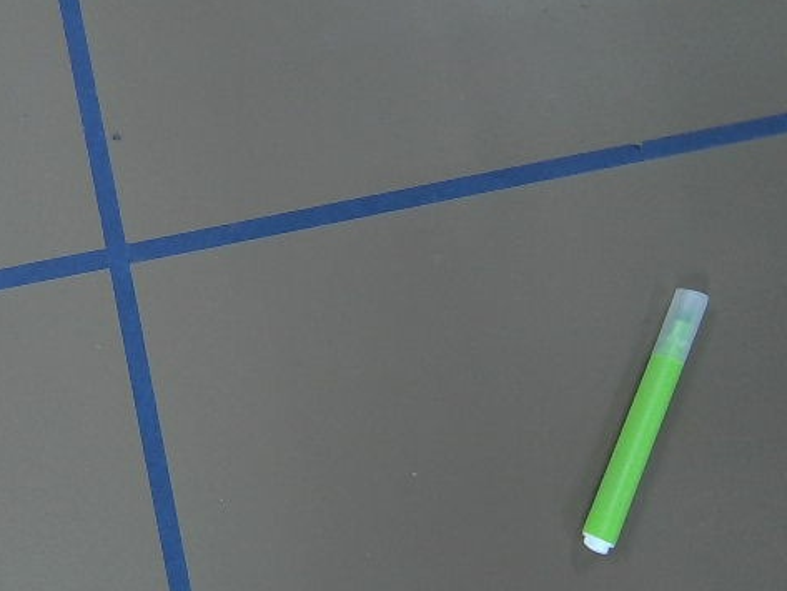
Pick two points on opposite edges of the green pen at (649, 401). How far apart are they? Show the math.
True span ≈ 13.4 cm
Edge pixels: (594, 550), (692, 290)
Span in pixels = sqrt((692 - 594)^2 + (550 - 290)^2) = 278 px
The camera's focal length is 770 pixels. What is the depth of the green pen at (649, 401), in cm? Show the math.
Distance = focal length * true span / span in pixels = 770 * 13.4 / 278 = 37.1 cm
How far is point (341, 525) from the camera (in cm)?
37.7
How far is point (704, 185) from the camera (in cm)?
39.4
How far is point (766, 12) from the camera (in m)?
0.402
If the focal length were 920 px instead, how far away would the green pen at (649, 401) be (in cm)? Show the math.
Distance = focal length * true span / span in pixels = 920 * 13.4 / 278 = 44.3 cm
